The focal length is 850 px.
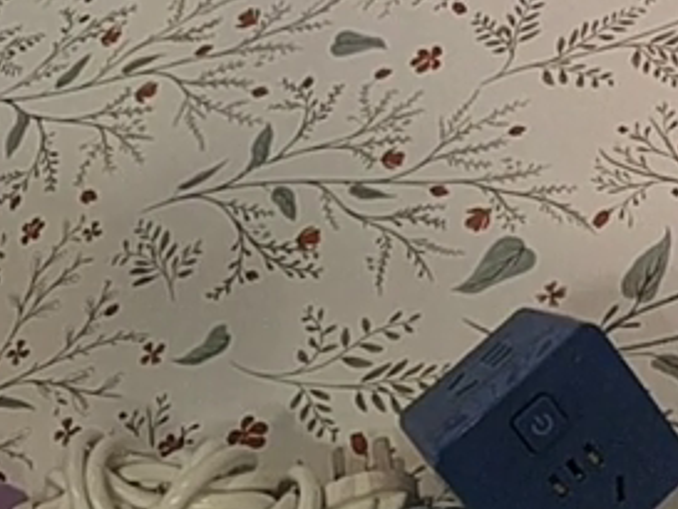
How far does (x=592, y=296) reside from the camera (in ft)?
1.041

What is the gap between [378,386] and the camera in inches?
13.04

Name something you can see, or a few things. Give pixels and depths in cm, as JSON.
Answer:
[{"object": "blue cube", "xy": [545, 443], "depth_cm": 22.2}]

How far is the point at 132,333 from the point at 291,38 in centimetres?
18.6

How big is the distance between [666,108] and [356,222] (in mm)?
146

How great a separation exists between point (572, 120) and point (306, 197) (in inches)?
4.99

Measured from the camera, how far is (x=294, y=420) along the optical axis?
13.25 inches

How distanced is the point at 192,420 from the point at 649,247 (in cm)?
19.9

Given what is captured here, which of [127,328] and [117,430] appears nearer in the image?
[117,430]

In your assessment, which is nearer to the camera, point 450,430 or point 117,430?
point 450,430

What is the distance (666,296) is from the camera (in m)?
0.305

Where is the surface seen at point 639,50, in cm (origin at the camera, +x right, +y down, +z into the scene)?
(14.0, -8.9, 36.6)

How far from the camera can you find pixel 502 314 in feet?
1.075

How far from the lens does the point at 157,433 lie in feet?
1.163

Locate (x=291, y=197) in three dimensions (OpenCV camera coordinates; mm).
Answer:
(-22, -27, 397)

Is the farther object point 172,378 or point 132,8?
point 132,8

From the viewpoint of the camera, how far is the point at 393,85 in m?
0.412

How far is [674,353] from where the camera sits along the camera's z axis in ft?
0.962
